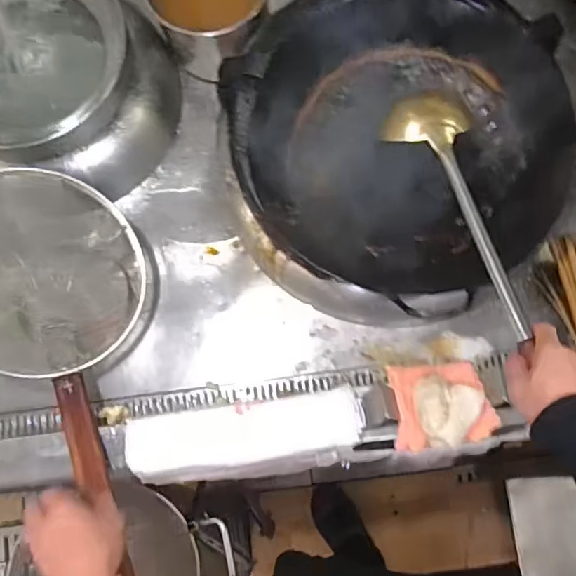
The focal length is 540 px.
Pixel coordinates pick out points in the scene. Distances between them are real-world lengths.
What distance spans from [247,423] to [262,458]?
0.053 m

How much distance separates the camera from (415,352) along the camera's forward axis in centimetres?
82.7

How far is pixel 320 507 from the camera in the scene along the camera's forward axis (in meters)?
1.402

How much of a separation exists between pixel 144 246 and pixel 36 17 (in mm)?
340

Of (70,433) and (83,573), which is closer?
(83,573)

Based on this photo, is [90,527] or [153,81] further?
[153,81]

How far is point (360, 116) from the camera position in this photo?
2.654 ft

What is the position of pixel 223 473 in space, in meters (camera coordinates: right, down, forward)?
(-0.089, 0.269, 0.742)

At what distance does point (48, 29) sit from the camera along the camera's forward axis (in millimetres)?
892

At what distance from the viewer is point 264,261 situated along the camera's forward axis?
0.854m

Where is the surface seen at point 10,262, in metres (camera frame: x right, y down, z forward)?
(-0.406, -0.023, 0.867)

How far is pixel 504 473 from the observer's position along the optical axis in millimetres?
1316

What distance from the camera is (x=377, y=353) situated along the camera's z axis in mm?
838

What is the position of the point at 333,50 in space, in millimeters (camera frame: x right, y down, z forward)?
(72, -327, 855)

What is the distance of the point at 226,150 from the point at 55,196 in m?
0.266

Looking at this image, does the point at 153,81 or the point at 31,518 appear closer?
the point at 31,518

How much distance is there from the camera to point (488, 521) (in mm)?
1301

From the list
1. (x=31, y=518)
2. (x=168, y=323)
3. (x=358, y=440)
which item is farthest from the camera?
(x=168, y=323)

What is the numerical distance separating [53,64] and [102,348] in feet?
1.352

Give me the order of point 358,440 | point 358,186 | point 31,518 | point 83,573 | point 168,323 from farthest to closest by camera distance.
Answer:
point 168,323 > point 358,186 > point 358,440 > point 31,518 > point 83,573

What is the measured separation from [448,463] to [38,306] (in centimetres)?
106.0

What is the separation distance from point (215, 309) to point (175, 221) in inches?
6.48

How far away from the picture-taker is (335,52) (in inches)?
33.71
